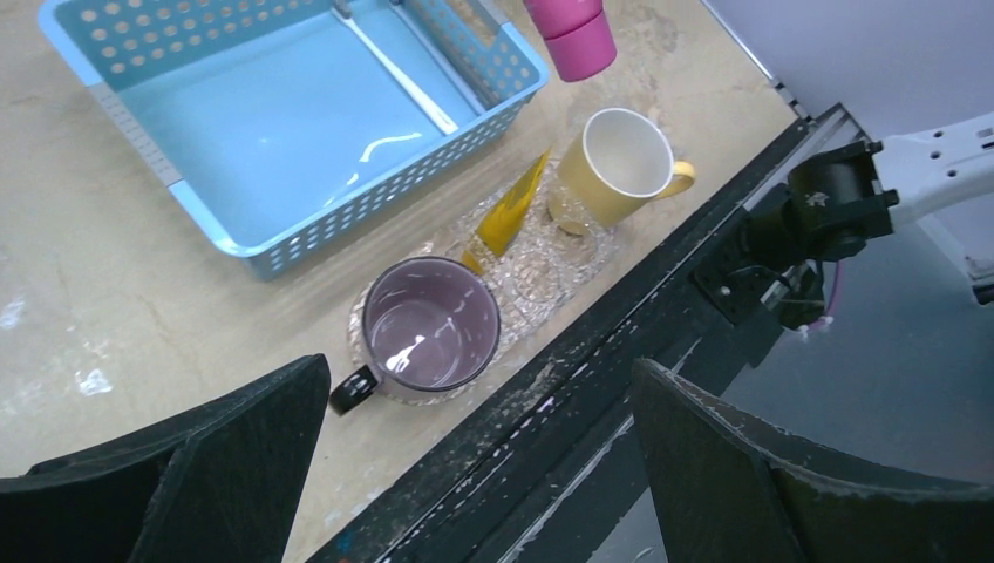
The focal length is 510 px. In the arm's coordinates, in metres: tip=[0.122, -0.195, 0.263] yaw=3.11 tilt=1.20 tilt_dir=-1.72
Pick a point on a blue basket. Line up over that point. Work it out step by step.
Blue basket: pixel (284, 137)
Where the gripper would land: (392, 428)
Offset right in the picture: about -0.107 m
Offset up in the picture: about 0.232 m
Picture right, in the arm's axes = (cos(yaw), sin(yaw)) = (cos(3.11), sin(3.11)) = (-1.000, 0.032)
Picture up, in the arm's axes = (-sin(yaw), cos(yaw)) = (-0.032, -1.000)
Move = offset right * picture right + offset up * picture up = -0.107 * (-1.000, 0.032) + 0.232 * (-0.032, -1.000) = (0.100, -0.235) m
Target = tip + move = (0.122, -0.195) + (0.100, -0.235) = (0.222, -0.430) m
Distance to move = sqrt(0.100^2 + (-0.235)^2) = 0.255 m
Lined up already (within 0.02 m)? 0.255 >= 0.02, so no
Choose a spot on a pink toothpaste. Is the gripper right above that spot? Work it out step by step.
Pink toothpaste: pixel (581, 24)
Where the gripper would land: (392, 428)
Offset right in the picture: about 0.045 m
Offset up in the picture: about 0.154 m
Picture right, in the arm's axes = (cos(yaw), sin(yaw)) = (cos(3.11), sin(3.11)) = (-1.000, 0.032)
Picture up, in the arm's axes = (-sin(yaw), cos(yaw)) = (-0.032, -1.000)
Move = offset right * picture right + offset up * picture up = 0.045 * (-1.000, 0.032) + 0.154 * (-0.032, -1.000) = (-0.050, -0.153) m
Target = tip + move = (0.122, -0.195) + (-0.050, -0.153) = (0.072, -0.348) m
Distance to move = sqrt((-0.050)^2 + (-0.153)^2) = 0.161 m
Lined up (within 0.02 m)? 0.161 >= 0.02, so no
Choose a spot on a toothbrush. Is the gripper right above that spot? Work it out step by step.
Toothbrush: pixel (436, 114)
Where the gripper would land: (392, 428)
Offset right in the picture: about 0.019 m
Offset up in the picture: about 0.283 m
Picture right, in the arm's axes = (cos(yaw), sin(yaw)) = (cos(3.11), sin(3.11)) = (-1.000, 0.032)
Picture up, in the arm's axes = (-sin(yaw), cos(yaw)) = (-0.032, -1.000)
Move = offset right * picture right + offset up * picture up = 0.019 * (-1.000, 0.032) + 0.283 * (-0.032, -1.000) = (-0.028, -0.282) m
Target = tip + move = (0.122, -0.195) + (-0.028, -0.282) = (0.094, -0.477) m
Distance to move = sqrt((-0.028)^2 + (-0.282)^2) = 0.283 m
Lined up (within 0.02 m)? 0.283 >= 0.02, so no
